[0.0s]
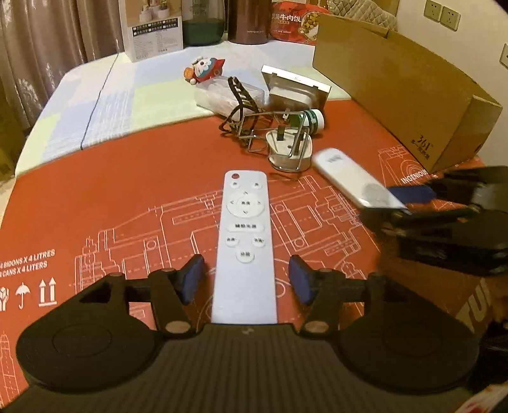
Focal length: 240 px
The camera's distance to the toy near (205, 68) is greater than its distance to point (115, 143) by 6.2 centimeters.
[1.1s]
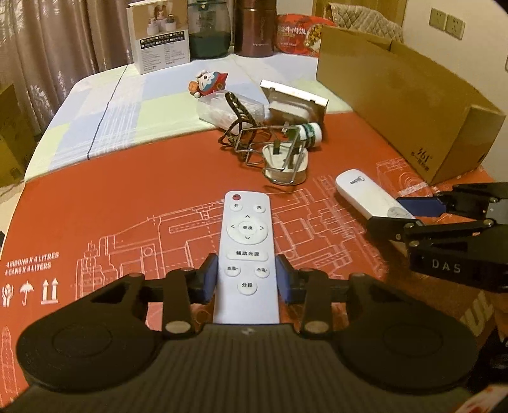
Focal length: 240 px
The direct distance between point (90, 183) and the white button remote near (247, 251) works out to 21.8 centimeters.
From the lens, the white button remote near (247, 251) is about 16.1 centimeters away.
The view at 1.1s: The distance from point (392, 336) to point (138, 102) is 46.0 centimeters.
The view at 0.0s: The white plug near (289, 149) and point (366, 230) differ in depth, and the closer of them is point (366, 230).
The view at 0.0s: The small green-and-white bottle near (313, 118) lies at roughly 26.1 centimeters from the camera.
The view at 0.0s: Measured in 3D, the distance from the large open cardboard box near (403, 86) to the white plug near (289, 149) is 20.4 centimeters.
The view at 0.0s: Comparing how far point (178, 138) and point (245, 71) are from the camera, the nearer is point (178, 138).
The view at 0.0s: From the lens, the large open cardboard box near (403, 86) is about 24.7 centimeters away.
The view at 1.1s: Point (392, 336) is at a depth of 4.9 centimeters.
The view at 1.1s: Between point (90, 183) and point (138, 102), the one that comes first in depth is point (90, 183).
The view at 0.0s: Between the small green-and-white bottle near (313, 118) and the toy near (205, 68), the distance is 19.1 centimeters.
